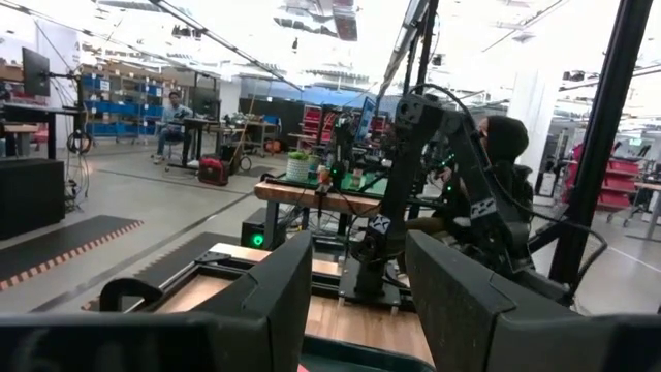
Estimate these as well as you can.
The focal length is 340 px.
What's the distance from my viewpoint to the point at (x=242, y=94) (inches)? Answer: 237.4 in
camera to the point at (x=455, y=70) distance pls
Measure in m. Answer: 5.306 m
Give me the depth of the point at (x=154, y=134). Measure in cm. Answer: 599.7 cm
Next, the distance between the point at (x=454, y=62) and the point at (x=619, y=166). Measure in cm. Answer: 299.6 cm
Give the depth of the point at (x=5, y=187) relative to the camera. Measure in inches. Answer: 104.2 in
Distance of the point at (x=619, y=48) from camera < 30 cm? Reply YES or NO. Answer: NO
